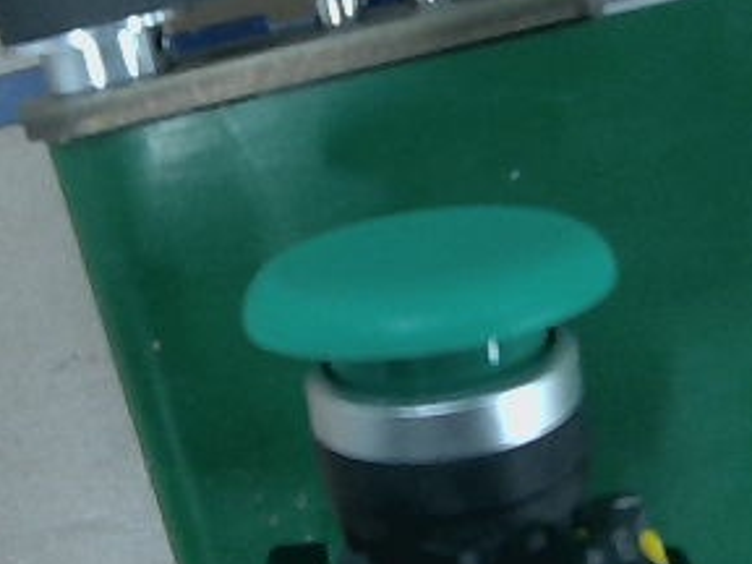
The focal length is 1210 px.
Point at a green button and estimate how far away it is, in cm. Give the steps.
Position in the image: (445, 283)
Opposite edges: (245, 324), (613, 260)
Size in pixels = √((613 - 245)² + (324 - 260)²) = 374 px
Physical size ≈ 4.1 cm
Distance = focal length × physical size / size in pixels = 1210 × 4.1 / 374 = 13.3 cm
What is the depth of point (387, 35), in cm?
16.3
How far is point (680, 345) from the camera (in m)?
0.178
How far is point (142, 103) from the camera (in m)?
0.162
